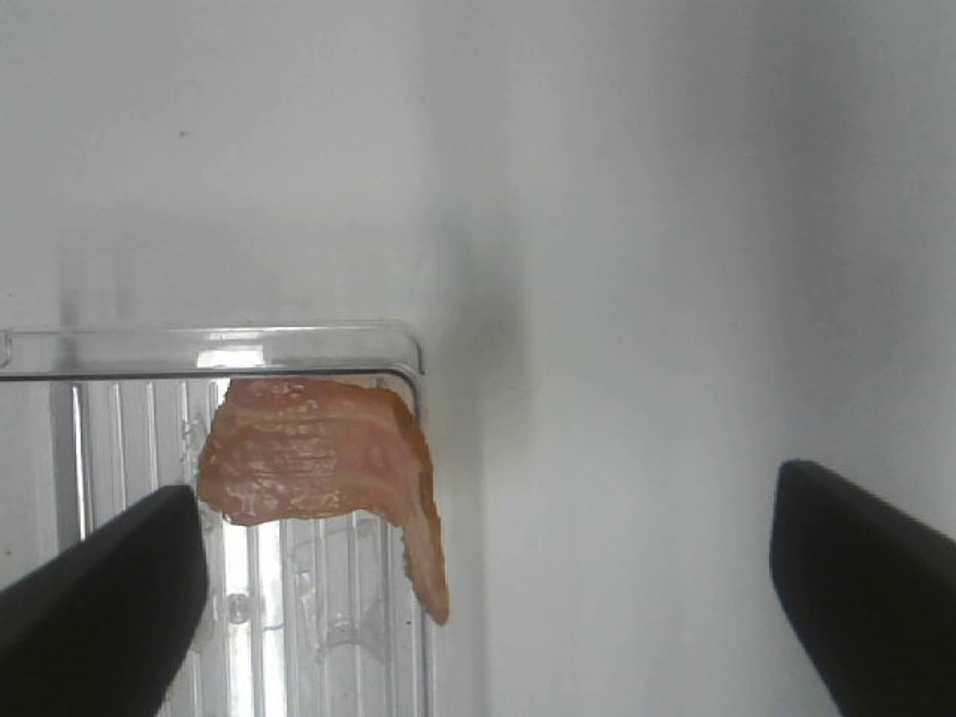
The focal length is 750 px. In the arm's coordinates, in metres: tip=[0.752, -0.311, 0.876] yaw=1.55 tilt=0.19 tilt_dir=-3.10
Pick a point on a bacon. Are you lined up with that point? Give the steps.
Bacon: at (296, 447)
Where the gripper would land: (473, 354)
Offset right in the picture ≈ -0.057 m
Offset up in the picture ≈ -0.029 m
Picture right, in the arm's axes = (cos(yaw), sin(yaw)) = (cos(1.55), sin(1.55)) = (0.021, 1.000)
Picture up, in the arm's axes = (-sin(yaw), cos(yaw)) = (-1.000, 0.021)
Move = offset right × picture right + offset up × picture up = -0.057 × (0.021, 1.000) + (-0.029) × (-1.000, 0.021) = (0.028, -0.058) m
Target = tip + move = (0.752, -0.311) + (0.028, -0.058) = (0.780, -0.369) m
Distance to move = √(0.028² + (-0.058)²) = 0.064 m
Lined up (within 0.02 m)? 0.064 ≥ 0.02, so no
